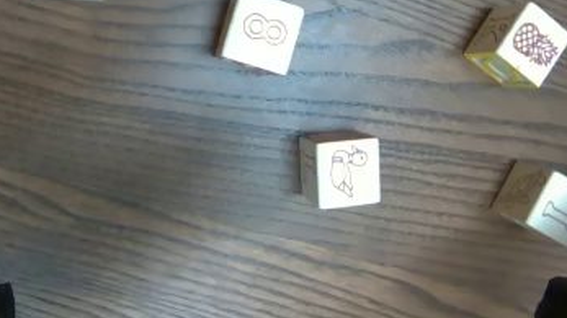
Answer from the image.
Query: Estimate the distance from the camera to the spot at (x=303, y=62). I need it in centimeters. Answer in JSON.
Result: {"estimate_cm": 26.0}
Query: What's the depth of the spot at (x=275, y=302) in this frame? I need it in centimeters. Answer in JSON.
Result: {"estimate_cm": 27.8}
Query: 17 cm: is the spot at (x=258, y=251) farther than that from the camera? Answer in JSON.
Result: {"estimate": true}
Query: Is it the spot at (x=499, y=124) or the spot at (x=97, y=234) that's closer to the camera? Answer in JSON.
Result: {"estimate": "spot at (x=97, y=234)"}
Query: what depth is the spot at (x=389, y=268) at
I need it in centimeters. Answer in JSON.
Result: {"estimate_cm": 29.0}
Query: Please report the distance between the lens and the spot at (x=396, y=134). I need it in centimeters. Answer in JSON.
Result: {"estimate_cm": 27.8}
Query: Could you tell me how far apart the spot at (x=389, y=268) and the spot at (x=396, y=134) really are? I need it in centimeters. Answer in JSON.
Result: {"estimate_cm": 7.2}
